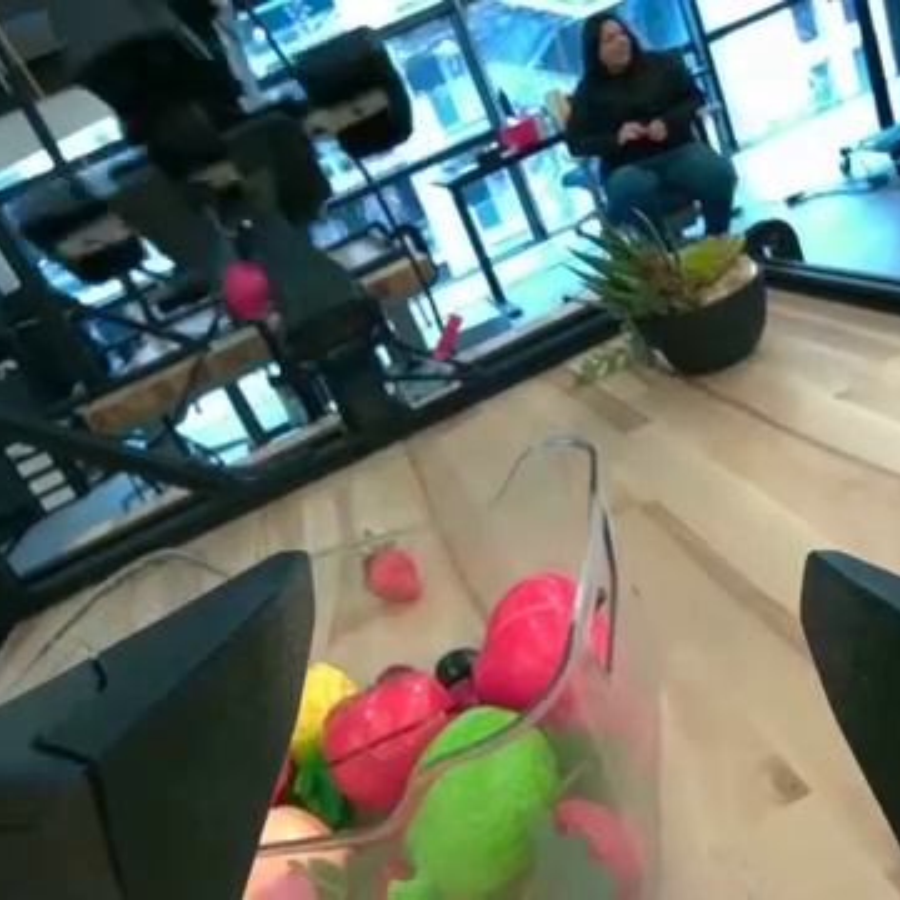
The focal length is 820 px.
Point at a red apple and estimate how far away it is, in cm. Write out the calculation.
Position in the image: (383, 723)
Endpoints: (343, 791), (415, 671)
Apparent size = sqrt((415 - 343)**2 + (791 - 671)**2) = 140 px
True size ~ 5.0 cm
Distance from the camera = focal length * true size / apparent size = 820 * 5.0 / 140 = 29.3 cm
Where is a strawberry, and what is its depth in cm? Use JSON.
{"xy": [388, 563], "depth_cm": 49.6}
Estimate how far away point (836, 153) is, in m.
3.973
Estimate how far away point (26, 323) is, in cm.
193.5
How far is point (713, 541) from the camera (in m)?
0.416
